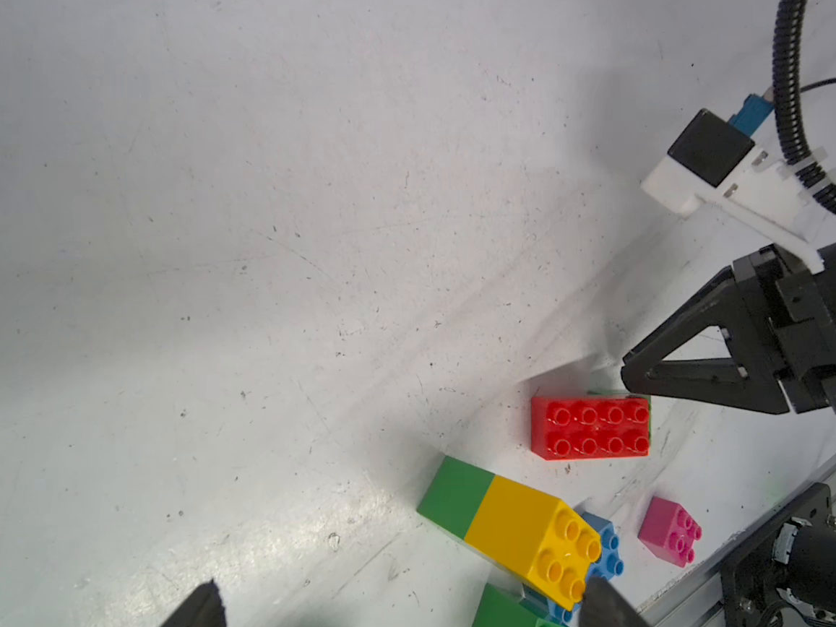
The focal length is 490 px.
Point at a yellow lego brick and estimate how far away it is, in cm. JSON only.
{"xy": [529, 532], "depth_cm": 19.4}
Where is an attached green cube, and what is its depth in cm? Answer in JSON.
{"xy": [462, 483], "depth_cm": 23.6}
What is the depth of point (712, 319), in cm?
25.5
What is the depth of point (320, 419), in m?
0.222
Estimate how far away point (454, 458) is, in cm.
26.1
